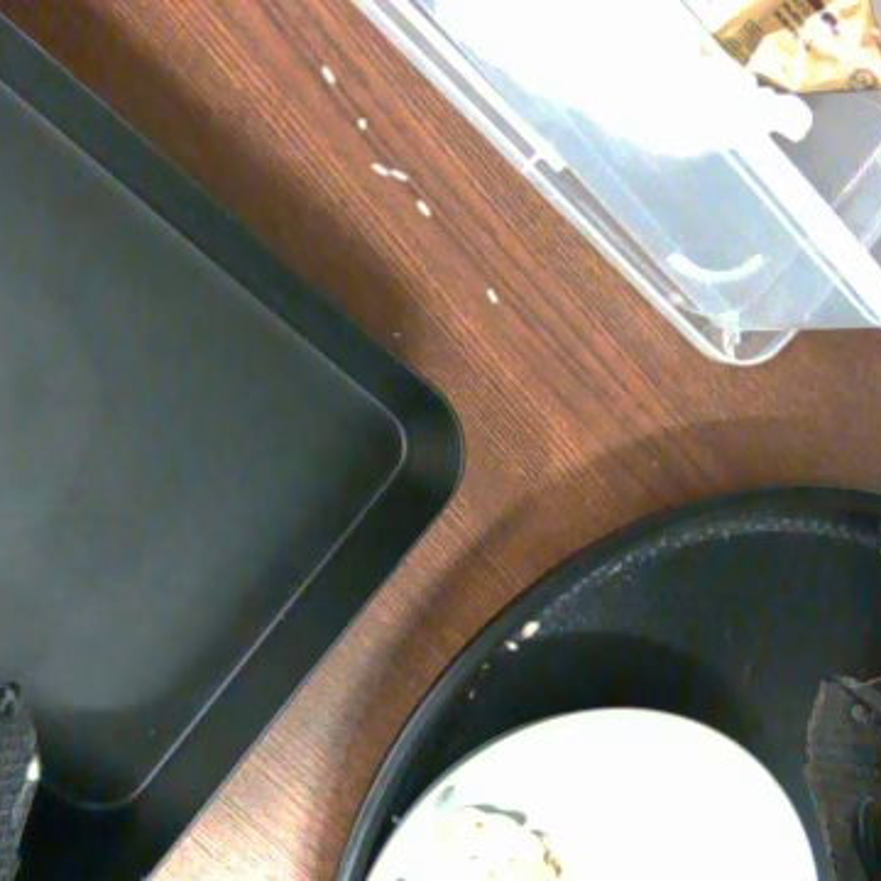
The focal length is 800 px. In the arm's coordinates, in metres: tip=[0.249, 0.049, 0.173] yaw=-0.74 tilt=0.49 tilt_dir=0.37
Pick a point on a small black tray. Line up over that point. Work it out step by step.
Small black tray: at (47, 461)
Spot straight below the gripper: (299, 528)
Gap right in the image ≈ -0.080 m
Gap up in the image ≈ 0.023 m
Image right, in the arm's axes = (cos(yaw), sin(yaw)) = (cos(-0.74), sin(-0.74)) = (0.738, -0.674)
Image up, in the arm's axes = (-sin(yaw), cos(yaw)) = (0.674, 0.738)
Move = gap right · image right + gap up · image up = -0.080 · (0.738, -0.674) + 0.023 · (0.674, 0.738) = (-0.044, 0.071) m
Goal = tip + move = (0.249, 0.049) + (-0.044, 0.071) = (0.205, 0.120) m
Distance to move = √((-0.044)² + 0.071²) = 0.084 m
Lined up before the move (within 0.02 m)? 0.084 ≥ 0.02, so no
